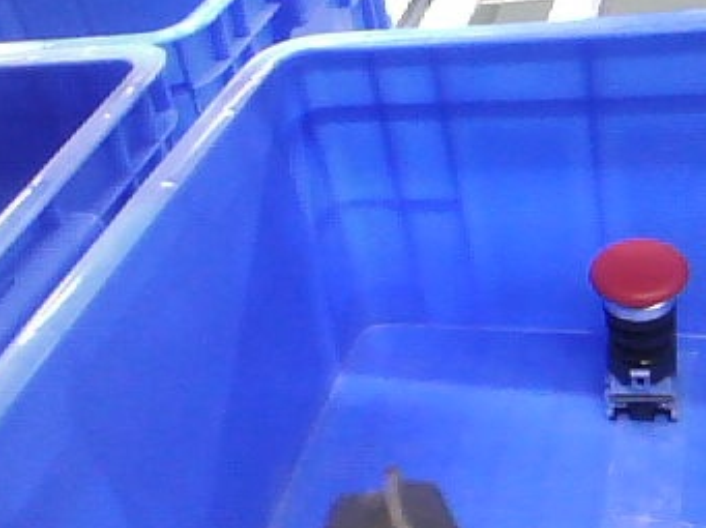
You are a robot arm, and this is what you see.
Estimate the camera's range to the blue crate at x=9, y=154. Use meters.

0.540 meters

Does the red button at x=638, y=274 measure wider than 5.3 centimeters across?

Nope

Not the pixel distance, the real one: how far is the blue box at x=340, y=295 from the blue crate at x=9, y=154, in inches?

7.6 inches

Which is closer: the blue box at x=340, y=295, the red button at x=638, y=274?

The red button

